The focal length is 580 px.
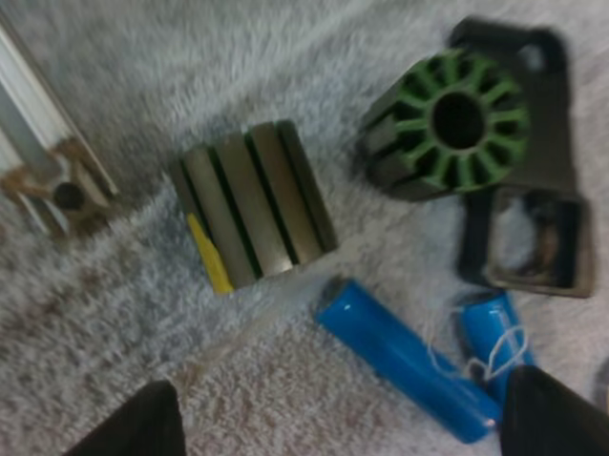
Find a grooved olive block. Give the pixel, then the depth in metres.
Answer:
[252, 205], 0.155 metres

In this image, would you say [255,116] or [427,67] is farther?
[255,116]

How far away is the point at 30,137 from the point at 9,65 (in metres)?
0.021

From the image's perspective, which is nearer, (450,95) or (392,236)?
(450,95)

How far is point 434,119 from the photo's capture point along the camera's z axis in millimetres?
168

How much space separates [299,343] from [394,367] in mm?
32

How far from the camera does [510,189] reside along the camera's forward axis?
0.624 ft

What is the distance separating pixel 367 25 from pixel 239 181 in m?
0.086

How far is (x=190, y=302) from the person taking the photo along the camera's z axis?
0.187 metres

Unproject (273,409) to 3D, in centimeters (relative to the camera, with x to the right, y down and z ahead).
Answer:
(-1.0, 5.9, 18.9)

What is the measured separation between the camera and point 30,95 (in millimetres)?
164

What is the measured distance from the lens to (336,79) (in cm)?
20.1

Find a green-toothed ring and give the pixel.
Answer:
[448,123]

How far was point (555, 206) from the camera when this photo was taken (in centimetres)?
19.4

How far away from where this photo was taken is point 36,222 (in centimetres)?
18.2

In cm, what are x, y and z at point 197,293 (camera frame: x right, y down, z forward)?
(-3.5, 2.1, 18.8)

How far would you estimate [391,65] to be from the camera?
20.4 centimetres

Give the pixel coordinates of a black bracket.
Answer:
(528,218)

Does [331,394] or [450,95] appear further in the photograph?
[331,394]

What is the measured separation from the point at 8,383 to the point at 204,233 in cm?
7.9
